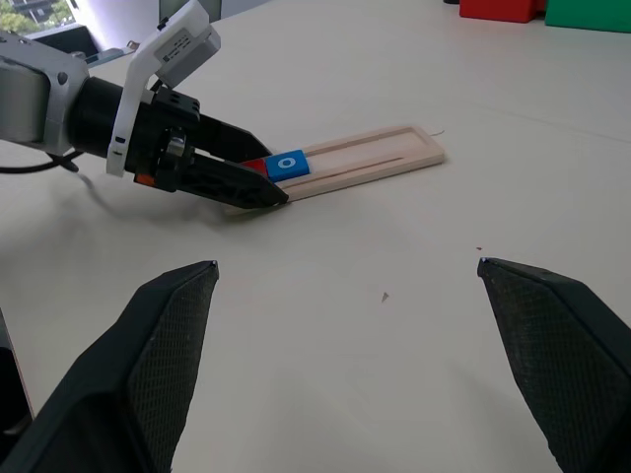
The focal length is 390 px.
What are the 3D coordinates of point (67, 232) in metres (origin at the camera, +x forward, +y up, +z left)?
(0.300, 0.003, 0.189)

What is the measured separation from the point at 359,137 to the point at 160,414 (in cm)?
30.4

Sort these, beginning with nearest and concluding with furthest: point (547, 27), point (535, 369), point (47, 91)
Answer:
point (535, 369) < point (47, 91) < point (547, 27)

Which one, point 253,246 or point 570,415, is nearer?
point 570,415

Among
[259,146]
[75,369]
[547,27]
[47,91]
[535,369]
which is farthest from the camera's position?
[547,27]

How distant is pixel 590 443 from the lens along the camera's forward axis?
0.209ft

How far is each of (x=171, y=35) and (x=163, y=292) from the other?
19.8cm

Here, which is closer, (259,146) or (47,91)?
(47,91)

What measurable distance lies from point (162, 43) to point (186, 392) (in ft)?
0.687

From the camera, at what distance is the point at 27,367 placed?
21.3cm

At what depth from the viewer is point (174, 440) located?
7.1cm

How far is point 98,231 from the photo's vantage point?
0.968 ft

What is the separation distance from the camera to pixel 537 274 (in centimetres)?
8.1

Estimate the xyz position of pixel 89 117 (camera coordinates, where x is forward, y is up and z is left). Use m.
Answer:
(0.237, 0.073, 0.136)

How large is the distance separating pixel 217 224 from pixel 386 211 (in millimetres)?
121

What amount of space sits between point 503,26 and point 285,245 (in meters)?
0.506

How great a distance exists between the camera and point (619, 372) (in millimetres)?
58

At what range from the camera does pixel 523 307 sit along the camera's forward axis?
0.083 metres

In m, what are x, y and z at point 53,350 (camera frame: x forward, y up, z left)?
(0.219, -0.065, 0.147)

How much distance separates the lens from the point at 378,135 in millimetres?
337

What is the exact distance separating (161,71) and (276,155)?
113mm

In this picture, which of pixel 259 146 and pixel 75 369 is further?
pixel 259 146

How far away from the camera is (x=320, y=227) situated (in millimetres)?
264
